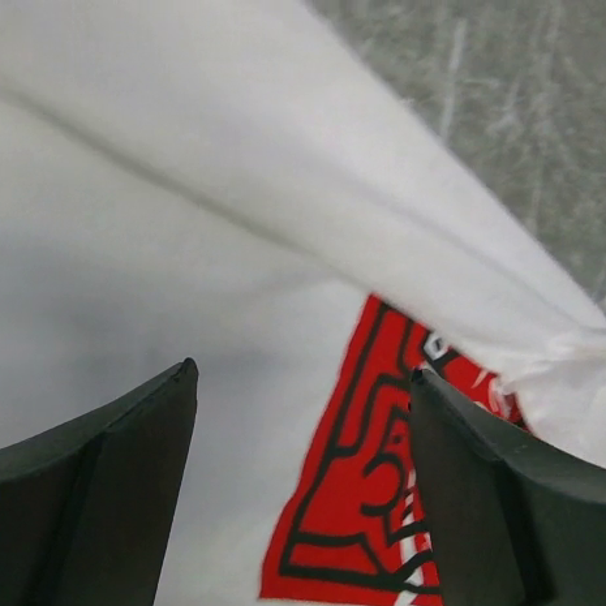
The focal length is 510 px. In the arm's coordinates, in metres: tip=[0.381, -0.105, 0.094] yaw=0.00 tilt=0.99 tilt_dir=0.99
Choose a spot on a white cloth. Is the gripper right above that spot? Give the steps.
White cloth: pixel (151, 183)
Where the gripper would land: (184, 342)
Offset right in the picture: about -0.013 m
Offset up in the picture: about 0.063 m
Picture right, in the arm's axes = (cos(yaw), sin(yaw)) = (cos(0.00), sin(0.00)) = (1.000, 0.000)
Picture up, in the arm's axes = (-sin(yaw), cos(yaw)) = (0.000, 1.000)
Move = offset right * picture right + offset up * picture up = -0.013 * (1.000, 0.000) + 0.063 * (0.000, 1.000) = (-0.013, 0.063) m
Target = tip + move = (0.381, -0.105) + (-0.013, 0.063) = (0.368, -0.042) m
Length of the move = sqrt((-0.013)^2 + 0.063^2) = 0.064 m
Lined up (within 0.02 m)? 0.064 >= 0.02, so no
